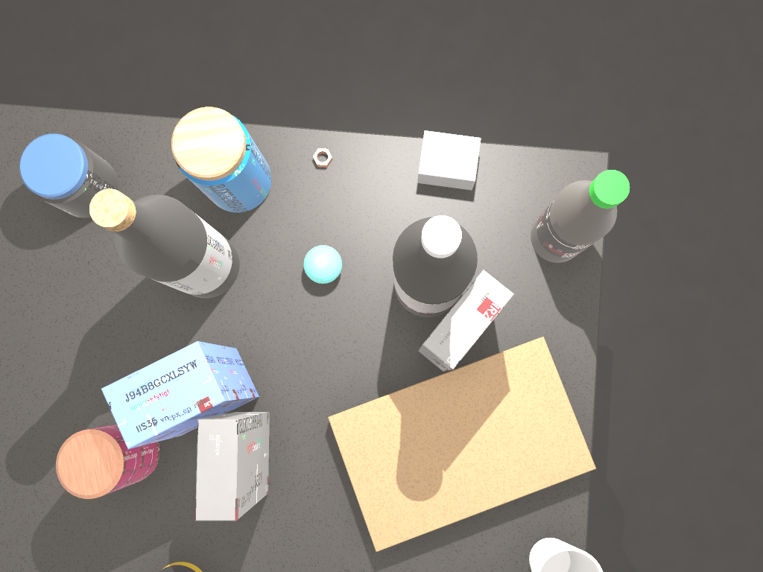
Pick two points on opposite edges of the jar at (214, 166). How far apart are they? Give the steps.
Physical size ~ 7.3 cm
Edges: (196, 185), (248, 133)
Size in the image = sqrt((248 - 196)**2 + (185 - 133)**2) = 74 px
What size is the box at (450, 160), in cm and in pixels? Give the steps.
Physical size ~ 6.2 cm
Edges: (421, 156), (477, 164)
Size in the image = sqrt((477 - 421)**2 + (164 - 156)**2) = 57 px
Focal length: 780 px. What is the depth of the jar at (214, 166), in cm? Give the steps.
Distance from the camera = focal length * physical size / size in the image = 780 * 7.3 / 74 = 76.9 cm
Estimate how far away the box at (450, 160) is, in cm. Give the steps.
Distance from the camera = focal length * physical size / size in the image = 780 * 6.2 / 57 = 84.8 cm
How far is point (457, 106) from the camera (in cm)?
175.9
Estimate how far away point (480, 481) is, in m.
0.823
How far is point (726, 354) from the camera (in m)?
1.679
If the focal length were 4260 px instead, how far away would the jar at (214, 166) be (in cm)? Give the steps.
Distance from the camera = focal length * physical size / size in the image = 4260 * 7.3 / 74 = 420.2 cm
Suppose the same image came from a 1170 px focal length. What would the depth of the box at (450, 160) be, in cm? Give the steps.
Distance from the camera = focal length * physical size / size in the image = 1170 * 6.2 / 57 = 127.3 cm
